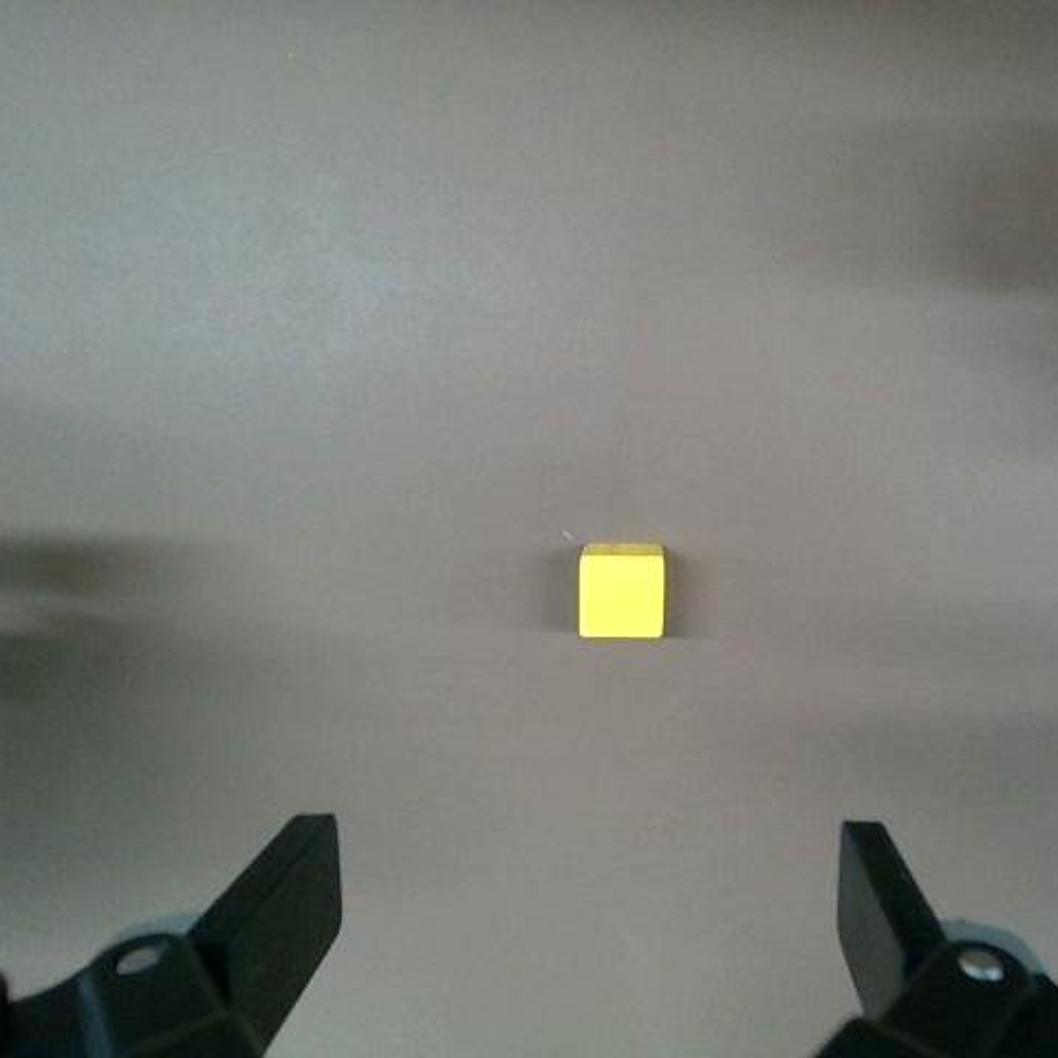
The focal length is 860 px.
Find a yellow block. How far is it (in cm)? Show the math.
Location: (620, 574)
Edge pixels: (580, 590), (664, 590)
Apparent span = 664 − 580 = 84 px
True span ≈ 4.9 cm
Depth = focal length × true span / apparent span = 860 × 4.9 / 84 = 50.2 cm
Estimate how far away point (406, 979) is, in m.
0.601
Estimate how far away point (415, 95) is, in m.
0.513
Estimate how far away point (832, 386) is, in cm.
53.3
